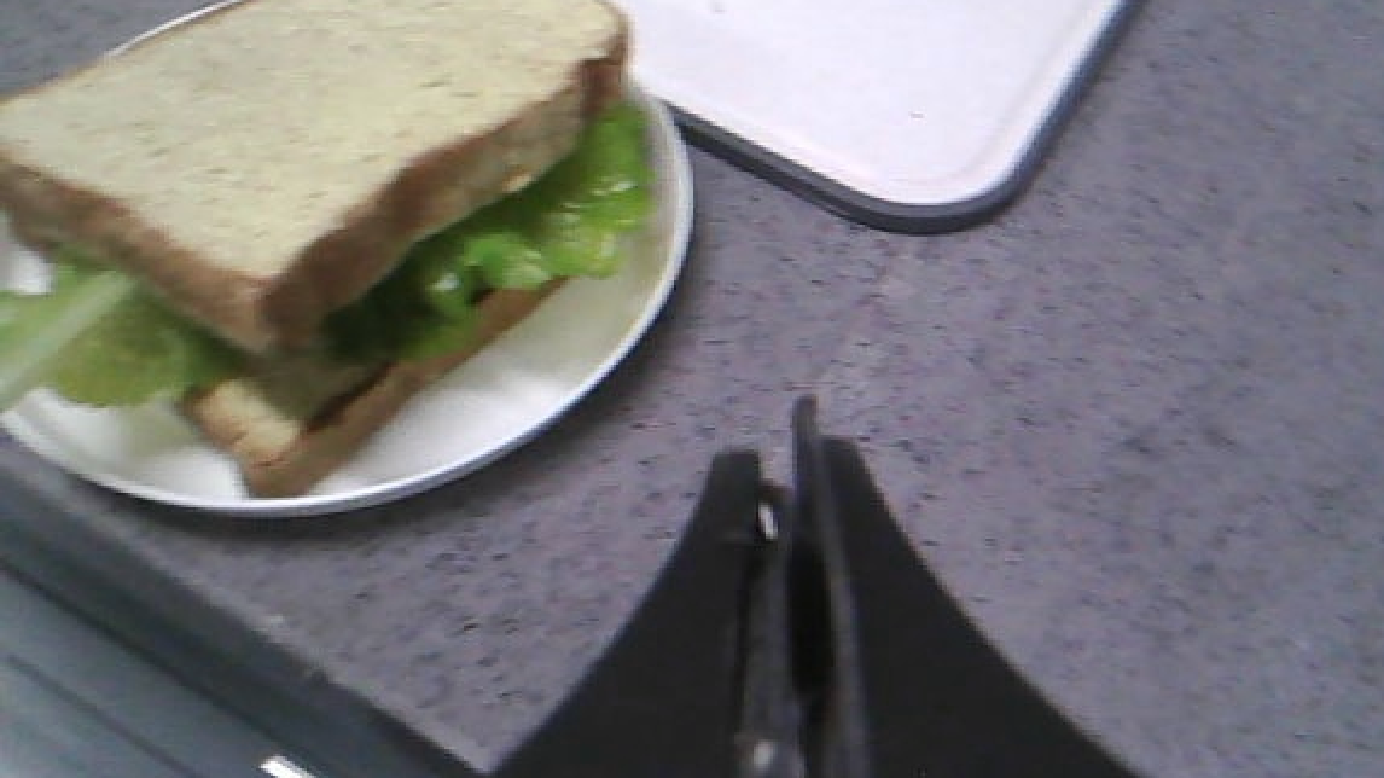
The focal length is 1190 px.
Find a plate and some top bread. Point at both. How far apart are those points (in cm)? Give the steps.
Plate: at (522, 380), depth ≈ 30.9 cm
Top bread: at (254, 158), depth ≈ 26.4 cm
Gap across the image ≈ 7.4 cm
Depth gap = 30.9 - 26.4 = 4.5 cm
Total distance = √(gap across the image² + depth gap²) = √(7.4² + 4.5²) = 8.7 cm
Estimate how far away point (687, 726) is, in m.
0.070
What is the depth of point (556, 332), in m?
0.321
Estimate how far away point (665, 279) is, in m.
0.316
